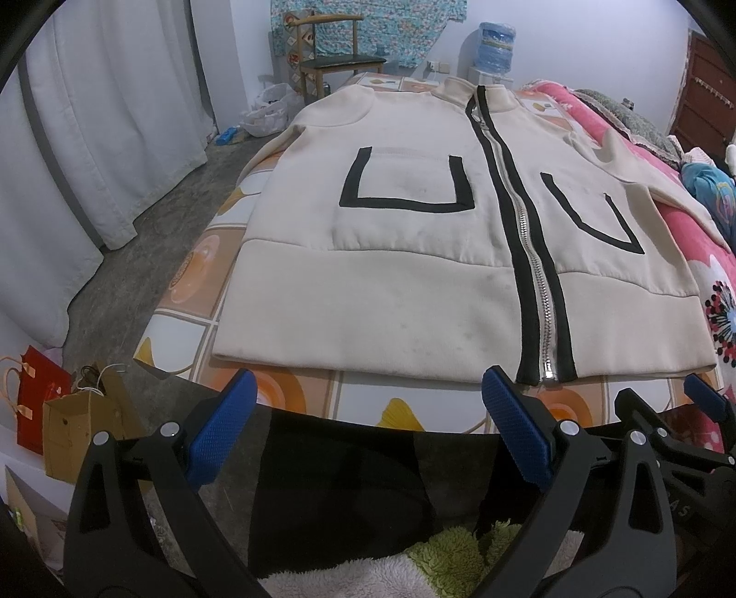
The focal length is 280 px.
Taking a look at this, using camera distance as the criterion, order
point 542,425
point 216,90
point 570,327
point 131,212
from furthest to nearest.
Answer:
point 216,90, point 131,212, point 570,327, point 542,425

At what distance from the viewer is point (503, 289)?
0.187 meters

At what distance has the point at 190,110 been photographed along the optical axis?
107.1cm

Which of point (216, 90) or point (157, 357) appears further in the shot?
point (216, 90)

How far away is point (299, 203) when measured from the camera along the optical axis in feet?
0.798

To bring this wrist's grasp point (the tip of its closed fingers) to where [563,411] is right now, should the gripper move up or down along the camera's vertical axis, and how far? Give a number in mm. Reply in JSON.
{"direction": "down", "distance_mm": 37}

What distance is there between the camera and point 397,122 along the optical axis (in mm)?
344

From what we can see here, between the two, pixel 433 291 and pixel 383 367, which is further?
pixel 433 291

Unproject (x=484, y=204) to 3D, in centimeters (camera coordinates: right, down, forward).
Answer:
(10.7, -8.3, 23.9)

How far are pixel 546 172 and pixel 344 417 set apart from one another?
1.159ft

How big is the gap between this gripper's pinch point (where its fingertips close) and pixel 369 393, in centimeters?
2.0

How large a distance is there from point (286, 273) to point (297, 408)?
0.094 metres

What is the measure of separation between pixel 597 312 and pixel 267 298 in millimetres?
248

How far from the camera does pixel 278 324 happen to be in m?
0.161

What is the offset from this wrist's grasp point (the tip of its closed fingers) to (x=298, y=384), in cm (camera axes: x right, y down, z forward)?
(-3.8, 1.3, 1.3)

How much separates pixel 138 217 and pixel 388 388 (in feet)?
5.028

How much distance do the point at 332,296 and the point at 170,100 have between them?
5.116 feet

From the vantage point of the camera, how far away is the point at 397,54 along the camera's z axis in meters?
1.449

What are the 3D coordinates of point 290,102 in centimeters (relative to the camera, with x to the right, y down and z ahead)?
(-48.9, -118.3, 141.8)

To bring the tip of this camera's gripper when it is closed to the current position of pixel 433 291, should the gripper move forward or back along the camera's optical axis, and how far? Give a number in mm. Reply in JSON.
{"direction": "forward", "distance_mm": 59}

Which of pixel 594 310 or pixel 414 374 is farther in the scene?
pixel 594 310

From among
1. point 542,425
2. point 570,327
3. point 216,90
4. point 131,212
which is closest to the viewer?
point 542,425

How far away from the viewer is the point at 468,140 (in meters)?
0.322

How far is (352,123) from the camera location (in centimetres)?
32.5

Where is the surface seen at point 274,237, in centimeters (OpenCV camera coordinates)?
(-7.7, -4.6, 21.8)

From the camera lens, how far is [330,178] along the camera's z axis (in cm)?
26.0

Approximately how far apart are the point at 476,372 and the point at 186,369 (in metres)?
0.172
